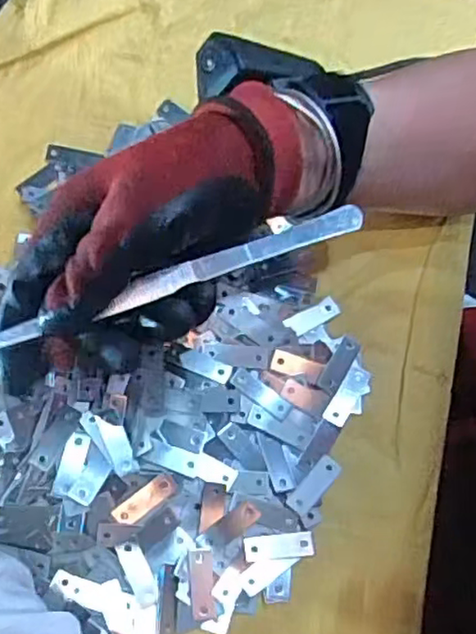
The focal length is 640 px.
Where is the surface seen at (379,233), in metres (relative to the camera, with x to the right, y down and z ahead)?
(0.082, -0.045, 0.405)

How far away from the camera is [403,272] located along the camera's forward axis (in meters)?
0.389

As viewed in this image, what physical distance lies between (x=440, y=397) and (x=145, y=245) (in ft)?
0.622

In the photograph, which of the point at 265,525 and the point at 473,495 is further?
the point at 473,495

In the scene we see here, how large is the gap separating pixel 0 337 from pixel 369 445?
196 mm

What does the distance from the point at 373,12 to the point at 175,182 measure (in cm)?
27.1

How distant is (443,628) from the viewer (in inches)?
16.76

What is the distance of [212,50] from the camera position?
349mm

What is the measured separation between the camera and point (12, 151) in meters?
0.407

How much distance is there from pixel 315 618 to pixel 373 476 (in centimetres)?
7.9

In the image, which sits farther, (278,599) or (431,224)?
(431,224)

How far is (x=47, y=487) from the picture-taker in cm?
30.3

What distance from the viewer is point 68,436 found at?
31.5 cm

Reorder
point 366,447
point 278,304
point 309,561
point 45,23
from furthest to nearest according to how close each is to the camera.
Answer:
point 45,23, point 278,304, point 366,447, point 309,561

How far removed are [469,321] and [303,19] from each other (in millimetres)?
232

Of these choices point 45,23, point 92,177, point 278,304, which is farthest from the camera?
point 45,23

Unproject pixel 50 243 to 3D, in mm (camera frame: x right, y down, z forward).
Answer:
(-81, -30, 278)

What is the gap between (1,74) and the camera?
1.393ft

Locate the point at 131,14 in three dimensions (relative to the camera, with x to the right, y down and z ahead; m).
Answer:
(-0.073, -0.194, 0.458)

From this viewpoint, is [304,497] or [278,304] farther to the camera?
[278,304]

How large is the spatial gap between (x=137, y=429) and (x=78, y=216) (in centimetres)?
11.1

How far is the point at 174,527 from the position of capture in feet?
1.011

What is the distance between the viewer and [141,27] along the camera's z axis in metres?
0.453
